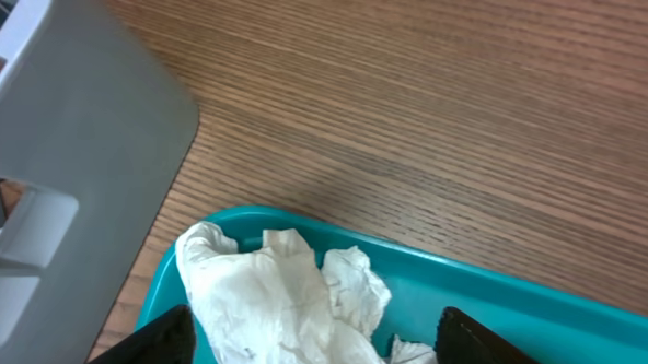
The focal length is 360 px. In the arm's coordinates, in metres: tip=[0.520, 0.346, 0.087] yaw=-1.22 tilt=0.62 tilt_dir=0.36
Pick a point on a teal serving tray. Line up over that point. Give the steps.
Teal serving tray: pixel (493, 286)
Going straight down, the gripper lands at: (315, 306)
Gap right in the image ~ 0.084 m
Gap up in the image ~ 0.006 m
Image right, in the arm's axes = (cos(yaw), sin(yaw)) = (cos(-1.22), sin(-1.22)) = (0.344, -0.939)
Image up, in the arm's axes = (-sin(yaw), cos(yaw)) = (0.939, 0.344)
Move = gap right * image right + gap up * image up = 0.084 * (0.344, -0.939) + 0.006 * (0.939, 0.344) = (0.035, -0.077) m
Target = tip + move = (0.520, 0.346) + (0.035, -0.077) = (0.555, 0.269) m
Length of the move = sqrt(0.035**2 + (-0.077)**2) = 0.085 m
Lined up already (within 0.02 m)? 0.085 >= 0.02, so no
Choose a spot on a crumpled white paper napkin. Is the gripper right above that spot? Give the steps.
Crumpled white paper napkin: pixel (285, 306)
Going straight down, the gripper lands at: (315, 306)
Gap right in the image ~ -0.010 m
Gap up in the image ~ 0.001 m
Image right, in the arm's axes = (cos(yaw), sin(yaw)) = (cos(-1.22), sin(-1.22)) = (0.344, -0.939)
Image up, in the arm's axes = (-sin(yaw), cos(yaw)) = (0.939, 0.344)
Move = gap right * image right + gap up * image up = -0.010 * (0.344, -0.939) + 0.001 * (0.939, 0.344) = (-0.003, 0.010) m
Target = tip + move = (0.520, 0.346) + (-0.003, 0.010) = (0.517, 0.356) m
Length of the move = sqrt((-0.003)**2 + 0.010**2) = 0.010 m
Lined up (within 0.02 m)? 0.010 < 0.02, so yes
